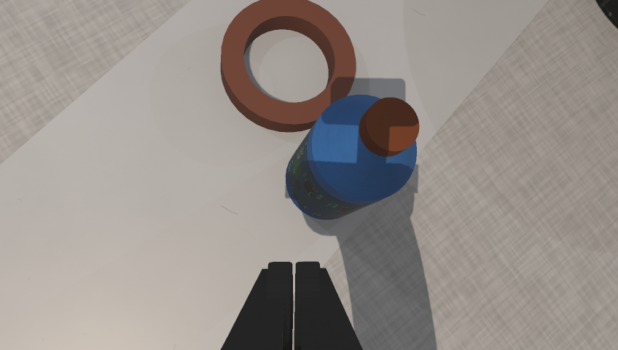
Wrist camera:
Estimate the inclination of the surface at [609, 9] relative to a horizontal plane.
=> 62°.
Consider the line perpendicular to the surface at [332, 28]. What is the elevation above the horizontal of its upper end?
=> 90°.
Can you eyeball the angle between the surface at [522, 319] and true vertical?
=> 90°.
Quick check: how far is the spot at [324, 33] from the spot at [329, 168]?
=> 168 mm.
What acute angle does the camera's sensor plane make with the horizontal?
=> 16°.
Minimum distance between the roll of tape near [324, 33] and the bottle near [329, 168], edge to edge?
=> 11 mm.
